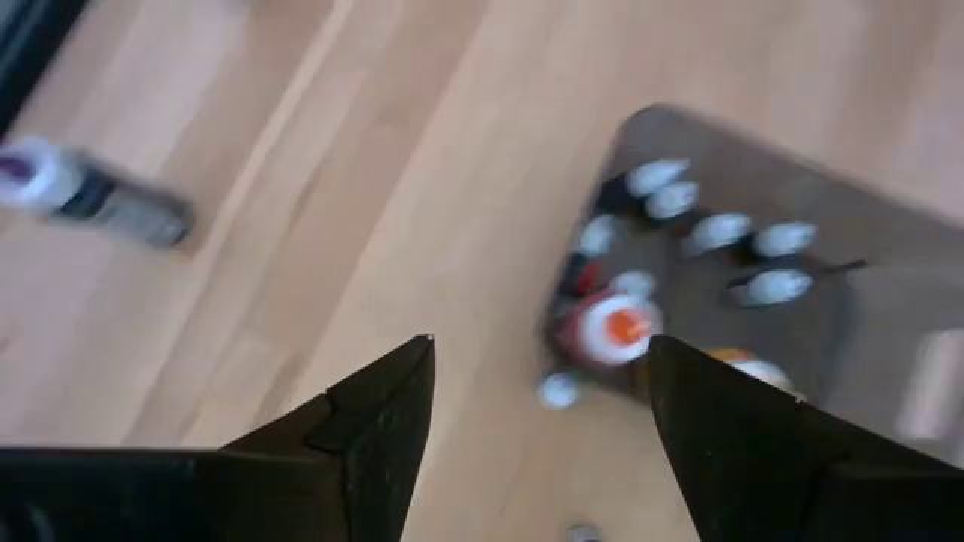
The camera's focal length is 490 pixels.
<question>Sweeping your gaze from the left side of the picture, which of the small bottle at (62, 187) or the white cap at (660, 172) would you notice later?</question>
<answer>the white cap</answer>
<question>In a left-right flipped copy of this picture, which side would the white cap at (660, 172) be on relative to the small bottle at (62, 187), right or left?</question>
<answer>left</answer>
